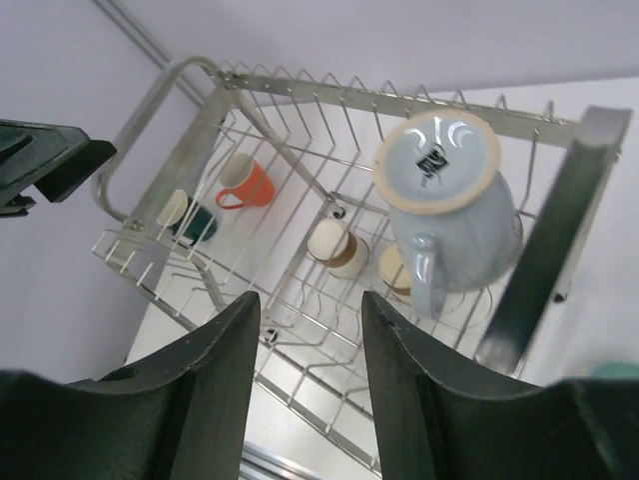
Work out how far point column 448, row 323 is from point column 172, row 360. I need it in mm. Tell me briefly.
I'd say 555mm.
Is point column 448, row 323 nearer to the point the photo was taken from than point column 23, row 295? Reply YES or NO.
YES
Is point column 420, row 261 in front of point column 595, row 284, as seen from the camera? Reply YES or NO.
YES
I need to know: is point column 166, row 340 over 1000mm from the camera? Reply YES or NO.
NO
